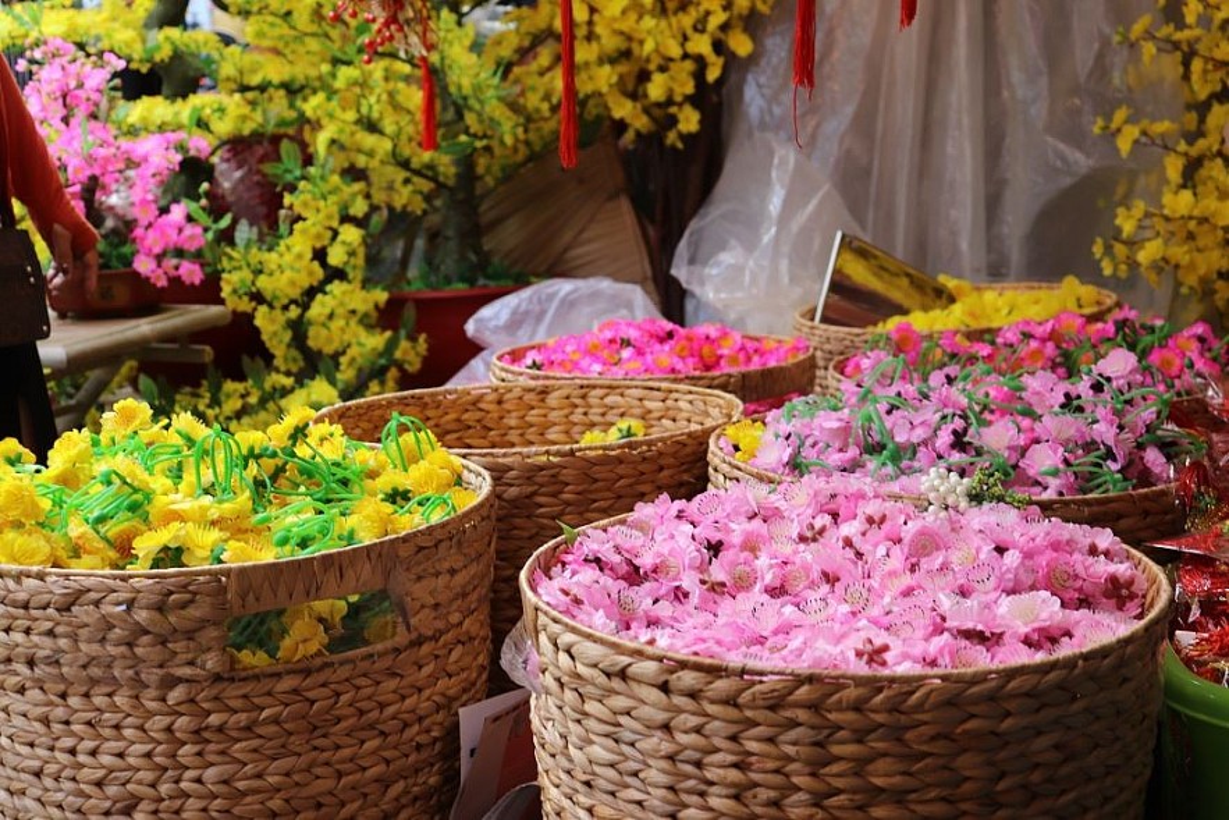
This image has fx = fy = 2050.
### For this photo, is the hanging red ornament at pixel (x=429, y=105) or the large woven basket at pixel (x=1072, y=508) closer to the camera?
a) the large woven basket
b) the hanging red ornament
a

### what length is the woven basket rim at pixel (x=831, y=675)
a) 4.5 ft
b) 2.5 ft
c) 1.4 ft
c

### I need the length of the large woven basket at pixel (x=1072, y=508).
a) 2.8 ft
b) 1.3 ft
b

### Find the distance between the hanging red ornament at pixel (x=429, y=105) and the woven basket rim at pixel (x=831, y=675).
a) 2.4 ft
b) 6.0 ft
c) 1.5 ft
d) 3.8 ft
d

